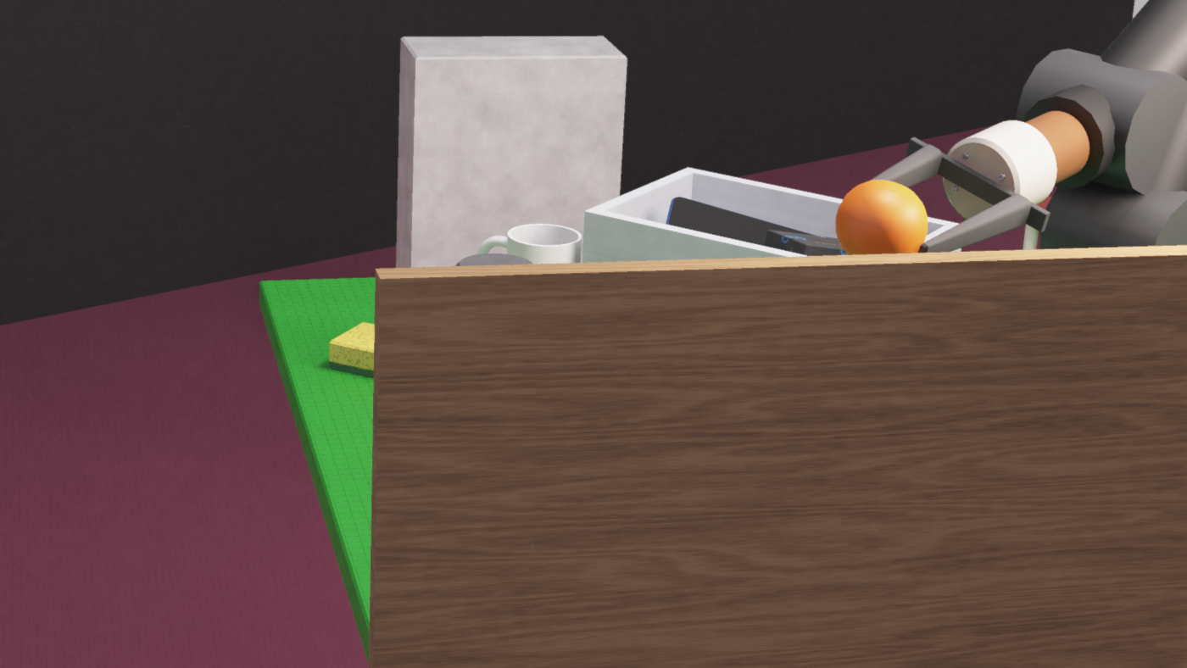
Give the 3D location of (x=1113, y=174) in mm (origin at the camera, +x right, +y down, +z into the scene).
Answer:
(415, -127, 1773)

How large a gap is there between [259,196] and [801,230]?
307.8cm

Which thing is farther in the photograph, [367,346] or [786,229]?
[786,229]

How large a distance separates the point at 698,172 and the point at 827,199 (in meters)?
0.145

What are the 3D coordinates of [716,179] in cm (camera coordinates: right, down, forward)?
(12.3, -15.5, 222.6)

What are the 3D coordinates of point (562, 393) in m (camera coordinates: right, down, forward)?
(-0.020, 0.038, 1.419)

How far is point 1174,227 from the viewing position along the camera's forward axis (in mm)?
1768

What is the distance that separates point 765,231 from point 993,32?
4765mm

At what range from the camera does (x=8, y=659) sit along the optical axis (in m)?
3.389

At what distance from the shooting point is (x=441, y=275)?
137.4 cm

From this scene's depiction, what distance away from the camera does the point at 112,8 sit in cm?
471.4

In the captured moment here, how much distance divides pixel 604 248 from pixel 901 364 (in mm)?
660

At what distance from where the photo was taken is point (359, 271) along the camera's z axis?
521.5cm

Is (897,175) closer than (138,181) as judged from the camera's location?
Yes

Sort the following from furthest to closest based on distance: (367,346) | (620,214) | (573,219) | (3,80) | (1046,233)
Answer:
(3,80) > (573,219) > (620,214) > (367,346) > (1046,233)

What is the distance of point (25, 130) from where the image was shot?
466.1 centimetres

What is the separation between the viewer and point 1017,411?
1504 millimetres

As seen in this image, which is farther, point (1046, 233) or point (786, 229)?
point (786, 229)

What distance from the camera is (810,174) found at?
6.215m

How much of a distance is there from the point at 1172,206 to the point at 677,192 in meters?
0.589

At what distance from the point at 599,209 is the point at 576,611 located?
27.28 inches

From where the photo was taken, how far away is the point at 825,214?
7.127 feet

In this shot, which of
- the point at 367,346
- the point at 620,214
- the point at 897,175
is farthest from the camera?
the point at 620,214
